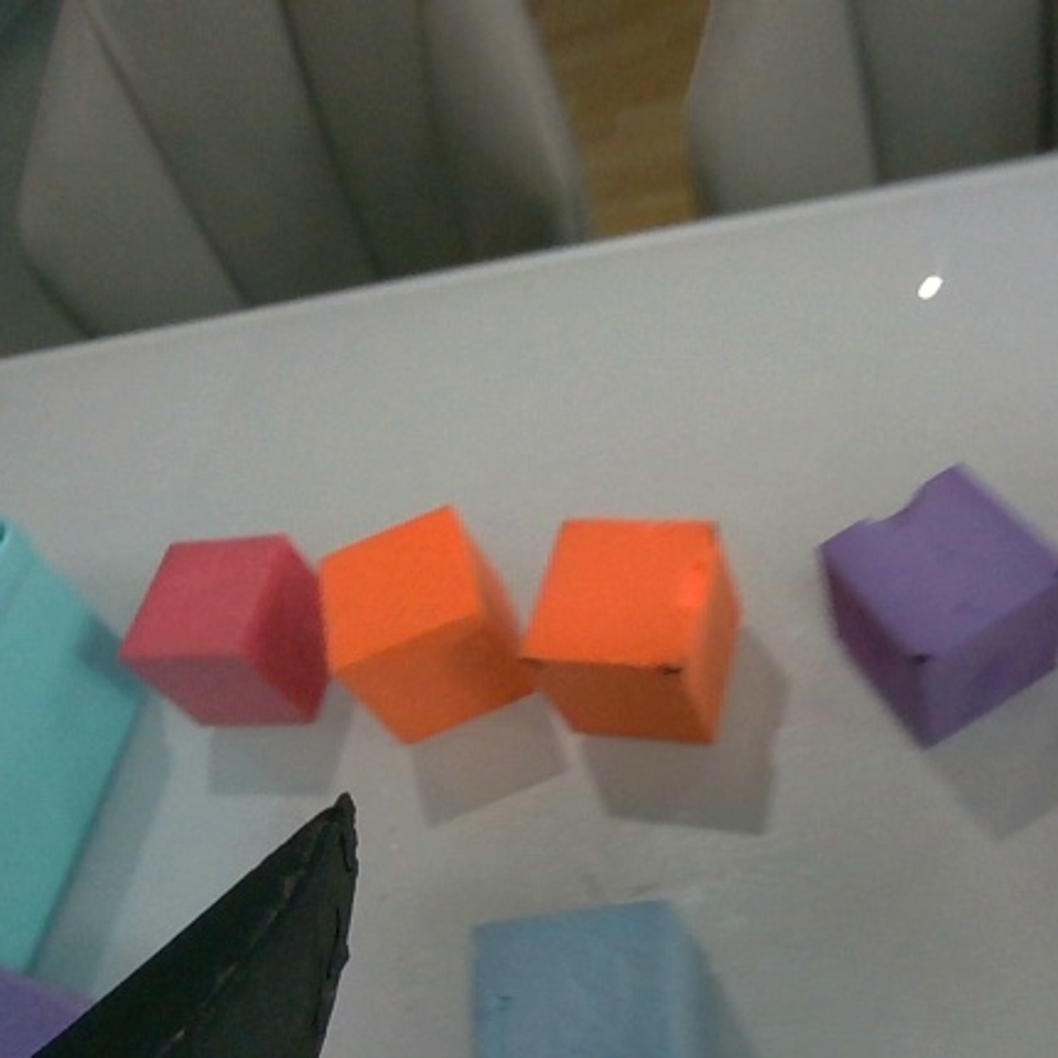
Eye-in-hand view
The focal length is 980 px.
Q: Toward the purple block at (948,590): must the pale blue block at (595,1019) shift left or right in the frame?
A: Right.
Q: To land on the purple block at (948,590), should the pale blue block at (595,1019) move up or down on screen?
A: Up.
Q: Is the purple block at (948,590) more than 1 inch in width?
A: Yep.
